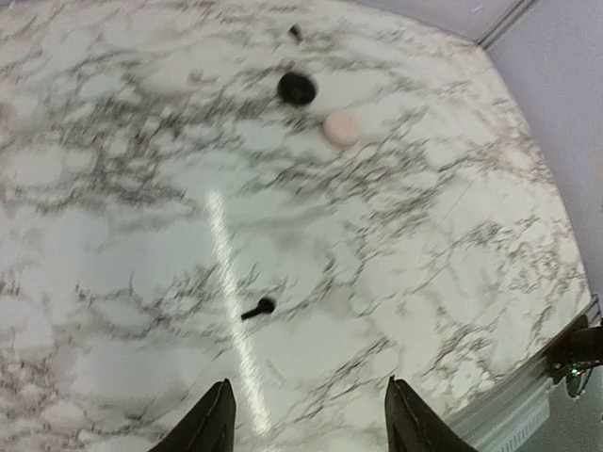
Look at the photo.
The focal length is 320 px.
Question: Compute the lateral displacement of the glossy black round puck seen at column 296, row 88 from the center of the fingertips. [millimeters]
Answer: 17 to the left

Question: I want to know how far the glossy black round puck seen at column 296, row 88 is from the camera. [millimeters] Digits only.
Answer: 398

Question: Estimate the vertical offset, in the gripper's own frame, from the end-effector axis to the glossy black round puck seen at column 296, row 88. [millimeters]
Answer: 96 up

